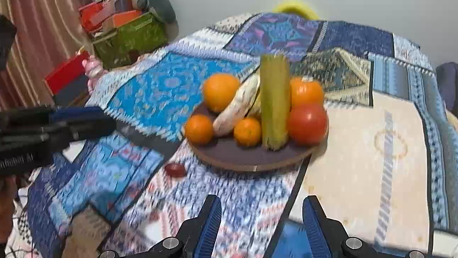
the red tomato seen at column 306, row 119 physical width - 5 cm
d(the red tomato seen at column 306, row 119, the dark plate seen at column 222, row 152) - 11 cm
camera range to the dark plate - 27 cm
the red tomato seen at column 306, row 119 distance from lens - 24 cm
